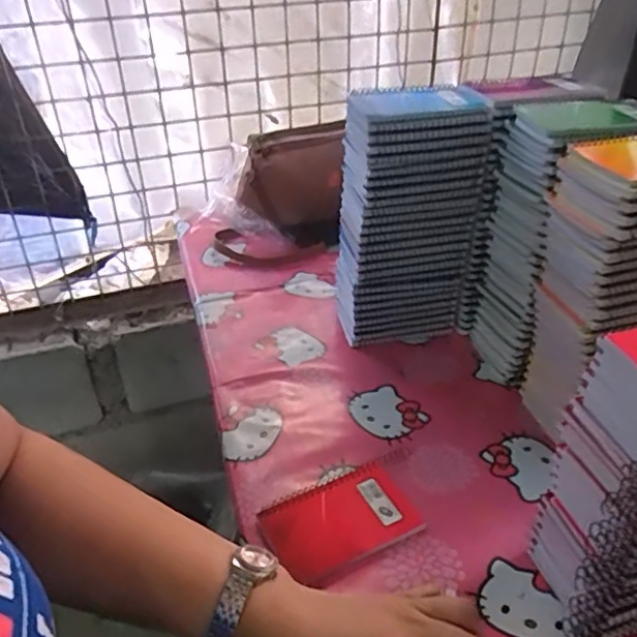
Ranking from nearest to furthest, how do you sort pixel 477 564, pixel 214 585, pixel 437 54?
pixel 214 585
pixel 477 564
pixel 437 54

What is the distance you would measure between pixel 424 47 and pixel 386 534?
89.6cm

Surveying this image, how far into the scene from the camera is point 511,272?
0.663 metres

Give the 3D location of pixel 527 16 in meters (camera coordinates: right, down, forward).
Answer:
(0.385, -0.556, 1.144)

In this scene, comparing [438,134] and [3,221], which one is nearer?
[438,134]

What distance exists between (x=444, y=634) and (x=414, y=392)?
1.202ft

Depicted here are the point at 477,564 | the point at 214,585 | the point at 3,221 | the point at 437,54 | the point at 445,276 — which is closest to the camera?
the point at 214,585

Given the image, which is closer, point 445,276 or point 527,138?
point 527,138

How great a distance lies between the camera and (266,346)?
0.763m

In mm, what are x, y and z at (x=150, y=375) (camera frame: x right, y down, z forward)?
(-329, 113, 1195)

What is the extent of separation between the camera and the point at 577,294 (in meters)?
0.550

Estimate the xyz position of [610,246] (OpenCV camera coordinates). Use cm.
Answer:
(23.6, -5.8, 50.2)

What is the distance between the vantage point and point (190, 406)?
4.167 ft

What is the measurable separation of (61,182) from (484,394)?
777mm

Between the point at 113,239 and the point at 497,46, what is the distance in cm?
80.0

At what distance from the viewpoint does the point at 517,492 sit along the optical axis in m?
0.579

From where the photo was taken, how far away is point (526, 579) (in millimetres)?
507

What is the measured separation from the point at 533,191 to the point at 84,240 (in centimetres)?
79.6

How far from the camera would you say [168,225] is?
44.24 inches

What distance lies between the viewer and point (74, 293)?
3.803ft

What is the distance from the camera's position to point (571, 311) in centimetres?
56.7

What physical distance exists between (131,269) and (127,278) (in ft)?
0.070

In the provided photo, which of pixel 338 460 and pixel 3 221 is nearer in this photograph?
pixel 338 460
